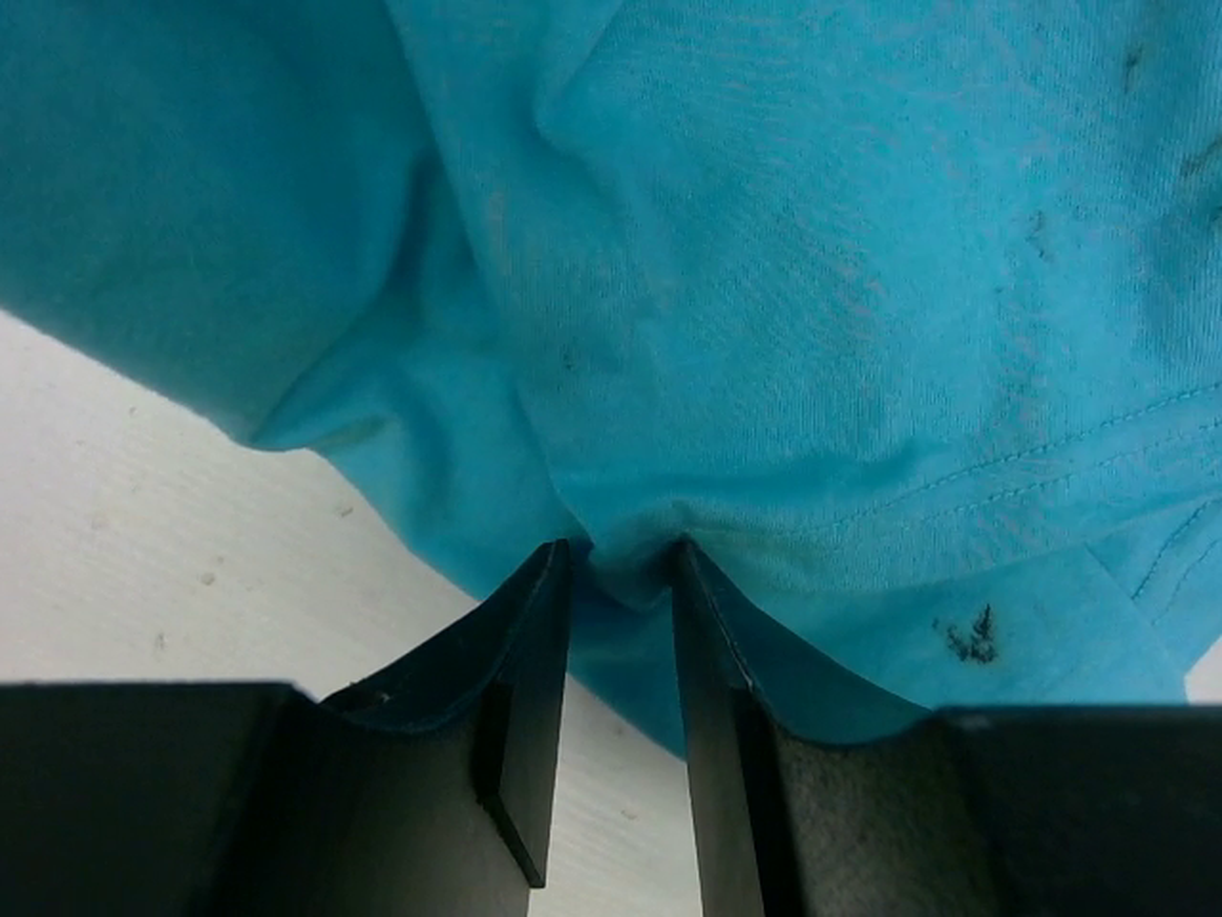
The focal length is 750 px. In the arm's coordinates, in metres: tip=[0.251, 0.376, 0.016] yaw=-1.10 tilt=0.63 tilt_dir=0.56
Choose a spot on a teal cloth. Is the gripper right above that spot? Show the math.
Teal cloth: at (829, 291)
Where the gripper would land: (619, 560)
Gap right in the image ≈ 0.038 m
Gap up in the image ≈ 0.053 m
Image right, in the arm's axes = (cos(yaw), sin(yaw)) = (cos(-1.10), sin(-1.10)) = (0.454, -0.891)
Image up, in the arm's axes = (-sin(yaw), cos(yaw)) = (0.891, 0.454)
Move = gap right * image right + gap up * image up = 0.038 * (0.454, -0.891) + 0.053 * (0.891, 0.454) = (0.064, -0.010) m
Target = tip + move = (0.251, 0.376) + (0.064, -0.010) = (0.315, 0.366) m
Distance to move = sqrt(0.064^2 + (-0.010)^2) = 0.065 m
Lined up (within 0.02 m)? 0.065 >= 0.02, so no
